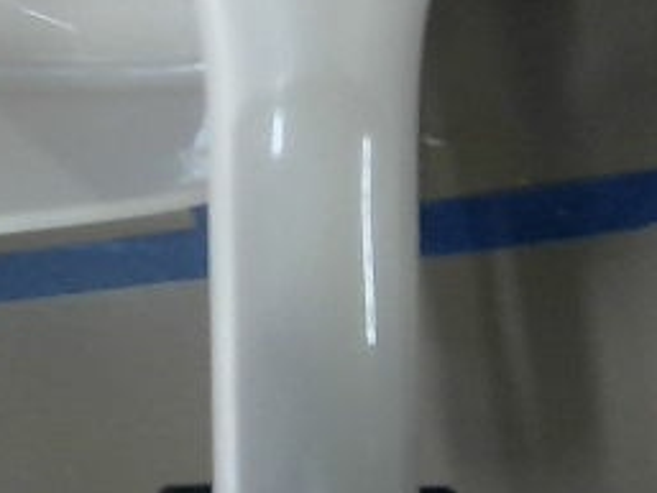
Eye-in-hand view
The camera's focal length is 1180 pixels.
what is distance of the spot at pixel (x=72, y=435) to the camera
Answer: Somewhere near 231 mm.
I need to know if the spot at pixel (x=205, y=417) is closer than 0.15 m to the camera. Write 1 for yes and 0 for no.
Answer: 0
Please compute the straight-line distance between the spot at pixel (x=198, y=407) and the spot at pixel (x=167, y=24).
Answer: That's roughly 79 mm.
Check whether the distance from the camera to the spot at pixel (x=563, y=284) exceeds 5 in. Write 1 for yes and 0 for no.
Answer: 1
